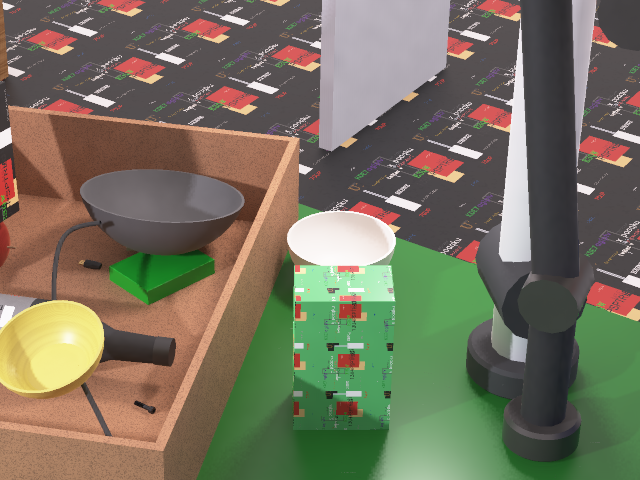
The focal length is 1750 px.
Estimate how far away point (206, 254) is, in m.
2.059
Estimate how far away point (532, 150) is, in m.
1.594
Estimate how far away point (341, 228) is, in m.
2.055
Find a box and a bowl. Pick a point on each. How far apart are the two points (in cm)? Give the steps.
Box: pixel (342, 347), depth ~ 173.0 cm
Bowl: pixel (341, 240), depth ~ 205.6 cm
Difference across the image ~ 10.6 cm
Depth difference = 205.6 - 173.0 = 32.6 cm
Distance = sqrt(difference across the image**2 + depth difference**2) = sqrt(10.6**2 + 32.6**2) = 34.3 cm
